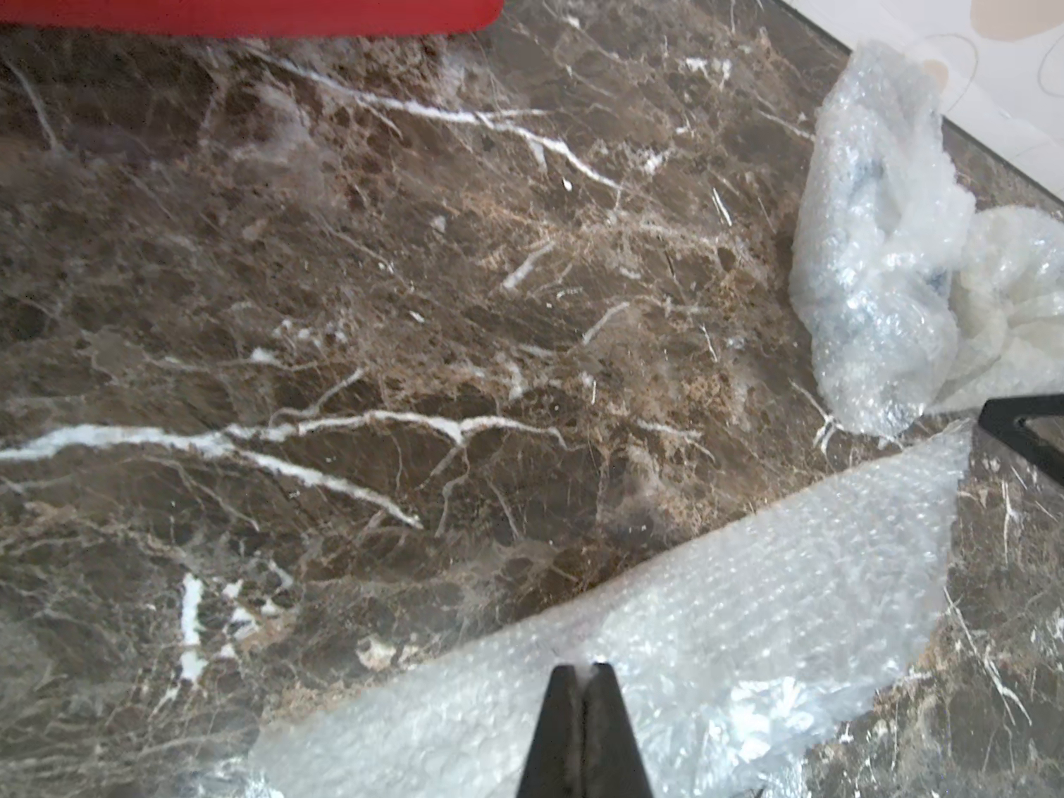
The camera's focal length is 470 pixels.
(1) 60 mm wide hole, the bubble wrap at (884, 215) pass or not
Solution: No
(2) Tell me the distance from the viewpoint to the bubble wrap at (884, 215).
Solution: Approximately 285 mm.
